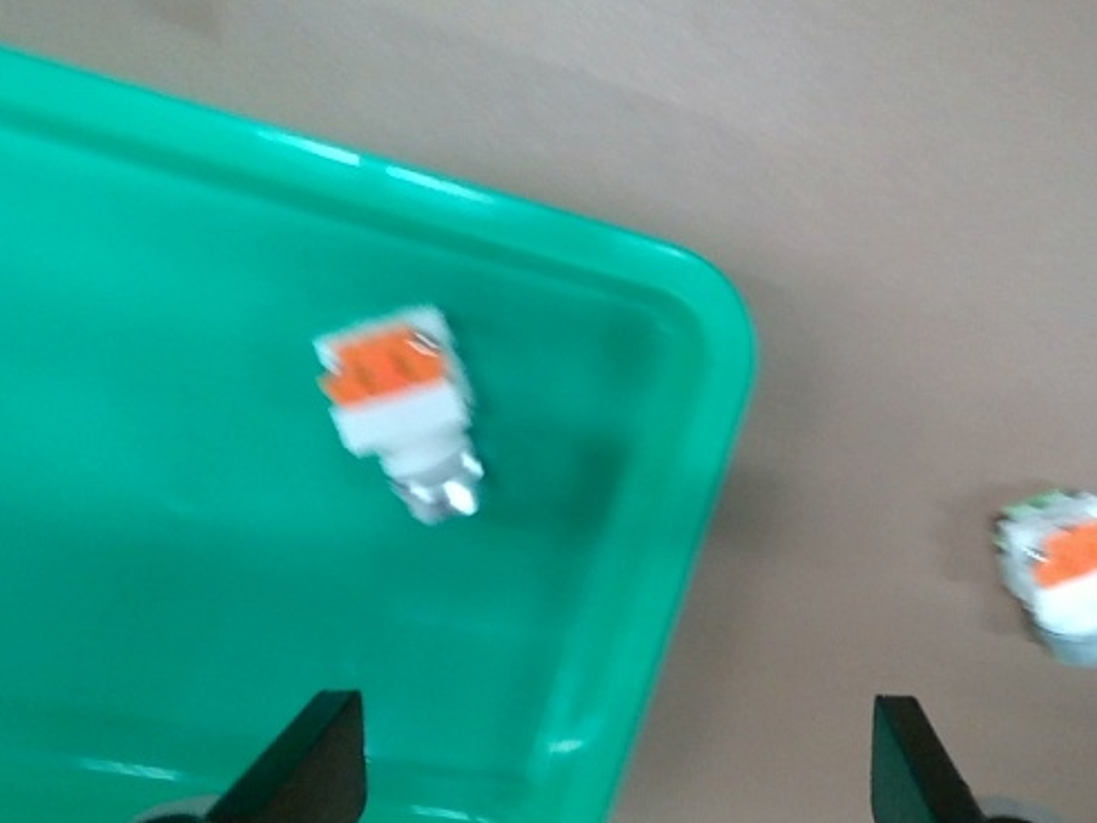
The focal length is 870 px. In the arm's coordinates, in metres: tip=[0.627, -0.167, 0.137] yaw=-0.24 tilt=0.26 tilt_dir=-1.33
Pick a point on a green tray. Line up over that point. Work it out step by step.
Green tray: pixel (186, 565)
Going straight down, the gripper lands at: (594, 438)
Offset right in the picture ≈ -0.141 m
Offset up in the picture ≈ -0.037 m
Picture right, in the arm's axes = (cos(yaw), sin(yaw)) = (cos(-0.24), sin(-0.24)) = (0.971, -0.238)
Picture up, in the arm's axes = (-sin(yaw), cos(yaw)) = (0.238, 0.971)
Move = offset right · picture right + offset up · picture up = -0.141 · (0.971, -0.238) + (-0.037) · (0.238, 0.971) = (-0.146, -0.002) m
Goal = tip + move = (0.627, -0.167) + (-0.146, -0.002) = (0.481, -0.169) m
Length of the move = √((-0.146)² + (-0.002)²) = 0.146 m
Lined up before the move (within 0.02 m)? 0.146 ≥ 0.02, so no
